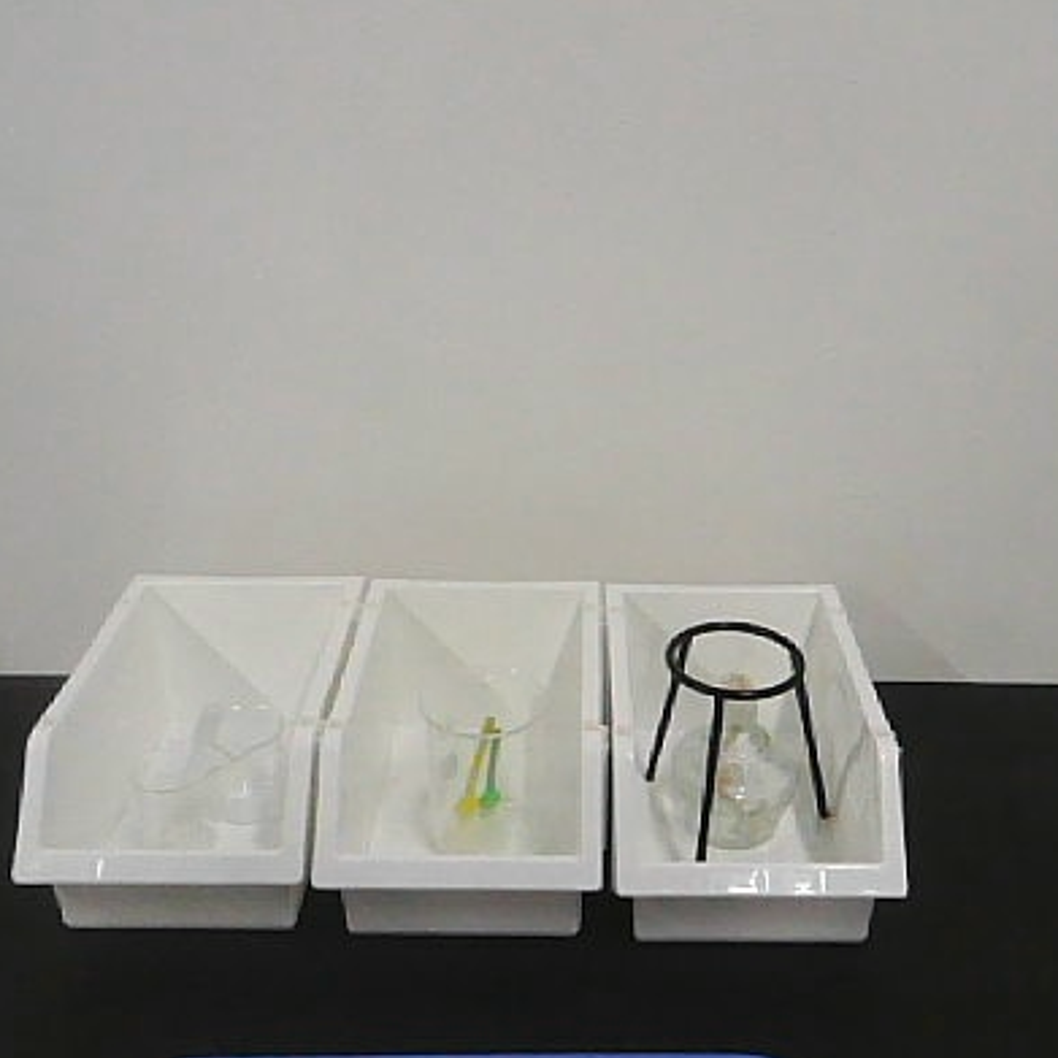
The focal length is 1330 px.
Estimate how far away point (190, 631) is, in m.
0.901
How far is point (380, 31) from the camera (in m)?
0.810
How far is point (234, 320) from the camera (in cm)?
88.0
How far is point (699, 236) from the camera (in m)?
0.857
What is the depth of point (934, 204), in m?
0.850
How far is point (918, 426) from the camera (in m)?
0.903
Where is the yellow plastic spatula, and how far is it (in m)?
(472, 799), 0.822 m
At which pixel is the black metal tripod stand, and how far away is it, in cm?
(756, 626), 88.3 cm
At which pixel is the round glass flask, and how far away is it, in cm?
(756, 740), 81.4 cm
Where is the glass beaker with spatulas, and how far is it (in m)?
(480, 775), 0.816 m
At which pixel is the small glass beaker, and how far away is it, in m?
(188, 767), 0.877 m
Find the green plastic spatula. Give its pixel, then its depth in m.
(491, 796), 0.824 m
